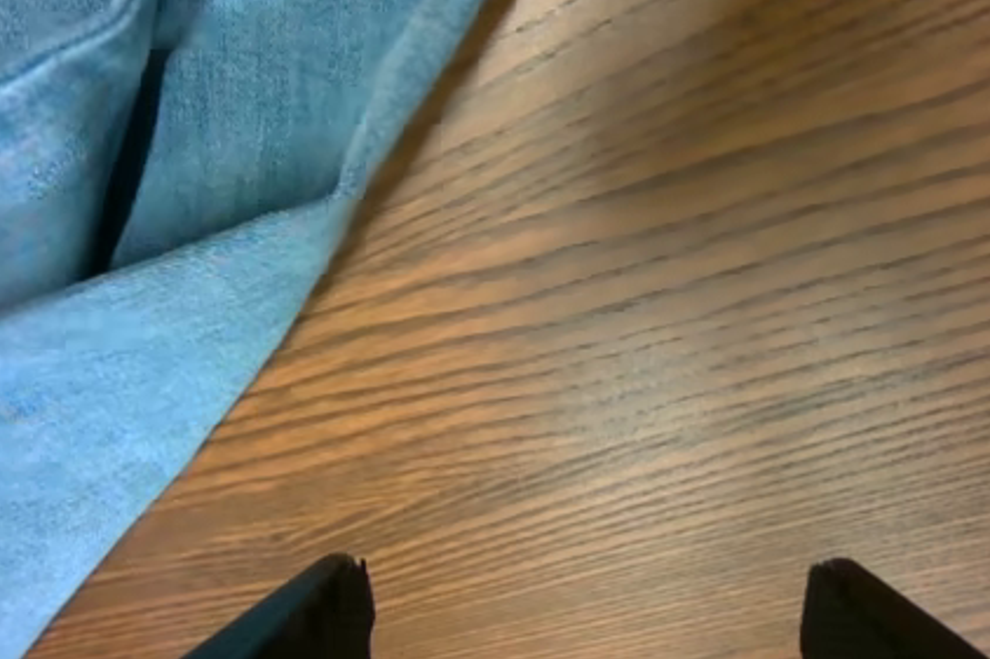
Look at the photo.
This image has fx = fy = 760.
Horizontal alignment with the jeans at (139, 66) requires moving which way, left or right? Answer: Easy: left.
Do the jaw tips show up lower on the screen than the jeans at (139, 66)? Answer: Yes.
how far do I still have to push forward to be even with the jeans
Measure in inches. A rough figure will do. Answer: Approximately 4 inches.
